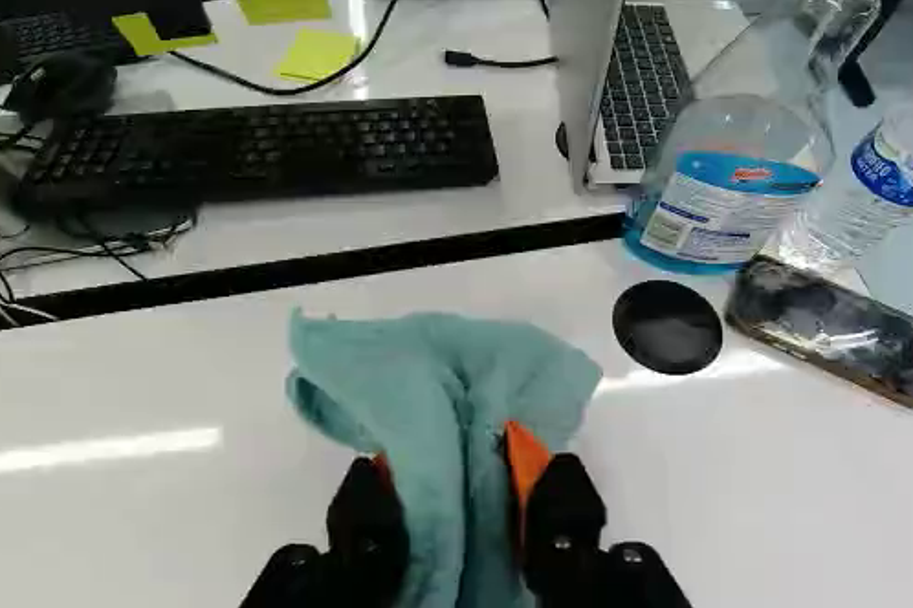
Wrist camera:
- If each half of the frame held a separate inventory, which half's inventory, right or left, would contain the laptop?
= right
- With pixel columns counted from the left edge, is the centre column minus the phone's column positive or negative?
= negative
- False or true: from the camera, it is false that the black disc is right of the phone?
= true
- If the gripper ignored the item closer to the image's top edge, which of the phone or the spray bottle @ column 737, row 145 would it pick?
= the phone
- If the camera pans steadily, which direction, left or right, keeps the black disc in view the longest?
= right
- Of the left or right border of the picture, which does the spray bottle @ column 737, row 145 sit nearer to?
= right
